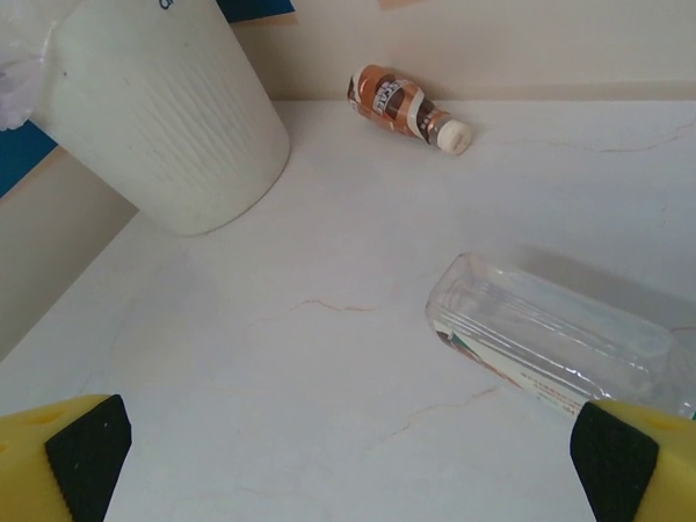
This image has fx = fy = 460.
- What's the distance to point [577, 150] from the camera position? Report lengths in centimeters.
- 40.7 centimeters.
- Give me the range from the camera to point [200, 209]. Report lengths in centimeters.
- 54.3 centimeters.
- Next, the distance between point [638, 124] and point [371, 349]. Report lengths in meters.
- 0.302 meters.
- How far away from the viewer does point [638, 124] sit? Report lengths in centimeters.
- 39.4 centimeters.
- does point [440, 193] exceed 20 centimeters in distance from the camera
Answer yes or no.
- Yes.
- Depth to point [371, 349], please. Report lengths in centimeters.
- 37.1 centimeters.
